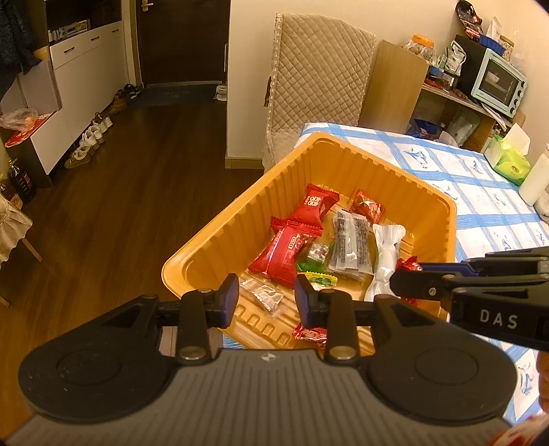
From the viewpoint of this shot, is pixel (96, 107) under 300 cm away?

yes

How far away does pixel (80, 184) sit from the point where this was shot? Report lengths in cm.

136.0 cm

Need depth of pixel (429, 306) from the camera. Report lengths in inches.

7.3 in

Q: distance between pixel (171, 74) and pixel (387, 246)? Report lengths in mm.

2972 mm

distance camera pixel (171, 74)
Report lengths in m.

2.415 m

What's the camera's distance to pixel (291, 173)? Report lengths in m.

0.281 m

